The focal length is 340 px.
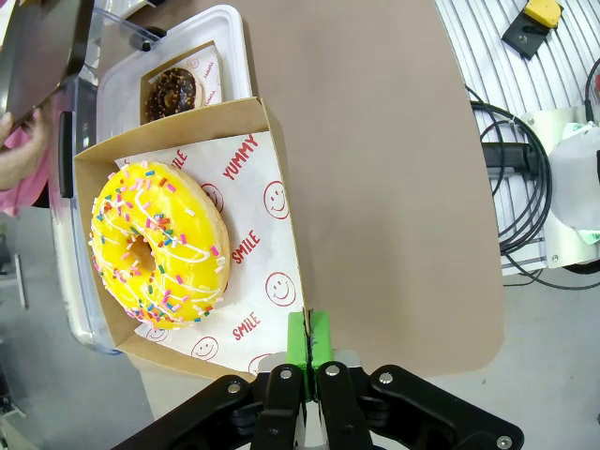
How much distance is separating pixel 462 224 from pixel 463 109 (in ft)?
0.430

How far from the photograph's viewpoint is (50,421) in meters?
2.238

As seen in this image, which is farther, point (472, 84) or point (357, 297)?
point (472, 84)

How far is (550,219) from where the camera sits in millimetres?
412

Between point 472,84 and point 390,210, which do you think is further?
point 472,84

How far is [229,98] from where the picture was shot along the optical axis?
411 mm

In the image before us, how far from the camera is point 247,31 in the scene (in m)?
0.423

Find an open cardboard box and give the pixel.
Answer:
(272, 159)

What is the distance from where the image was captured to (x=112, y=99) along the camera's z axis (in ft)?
1.667

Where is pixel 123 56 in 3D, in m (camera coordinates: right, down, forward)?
(-0.294, -0.289, 0.461)

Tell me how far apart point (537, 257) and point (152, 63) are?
68.2cm

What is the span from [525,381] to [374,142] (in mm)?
1126

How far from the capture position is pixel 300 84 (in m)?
0.400

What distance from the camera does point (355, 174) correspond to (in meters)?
0.383

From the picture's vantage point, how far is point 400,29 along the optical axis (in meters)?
0.353

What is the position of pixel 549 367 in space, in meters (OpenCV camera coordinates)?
(0.899, 0.492, 0.909)

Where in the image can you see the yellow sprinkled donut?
(159, 244)

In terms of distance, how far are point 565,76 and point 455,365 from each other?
0.493 meters

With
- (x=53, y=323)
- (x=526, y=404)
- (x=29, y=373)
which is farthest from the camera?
(x=29, y=373)
